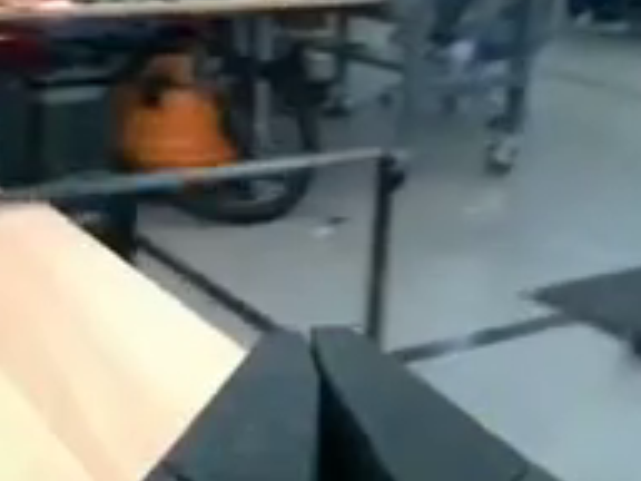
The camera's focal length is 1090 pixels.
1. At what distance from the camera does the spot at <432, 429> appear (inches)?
3.3
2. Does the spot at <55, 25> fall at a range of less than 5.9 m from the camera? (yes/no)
yes
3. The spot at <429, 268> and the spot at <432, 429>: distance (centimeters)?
313.8
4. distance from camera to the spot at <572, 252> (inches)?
132.3
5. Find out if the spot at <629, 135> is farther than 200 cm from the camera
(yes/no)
yes
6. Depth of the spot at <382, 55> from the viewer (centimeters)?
416.8
